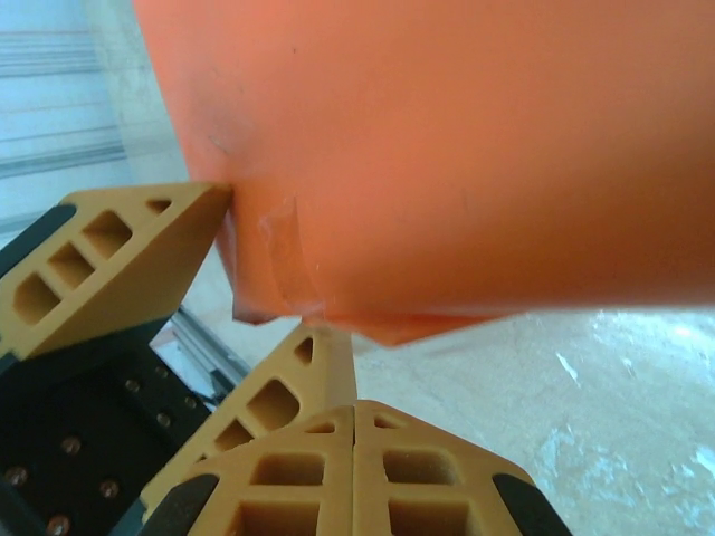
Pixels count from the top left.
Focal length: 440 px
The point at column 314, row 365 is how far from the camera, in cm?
10.5 cm
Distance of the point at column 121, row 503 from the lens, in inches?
4.5 in
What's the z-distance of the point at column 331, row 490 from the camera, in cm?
6.0 cm
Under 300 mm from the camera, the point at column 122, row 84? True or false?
False
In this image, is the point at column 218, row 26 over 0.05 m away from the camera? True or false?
True
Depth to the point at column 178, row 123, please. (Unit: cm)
13.5 cm
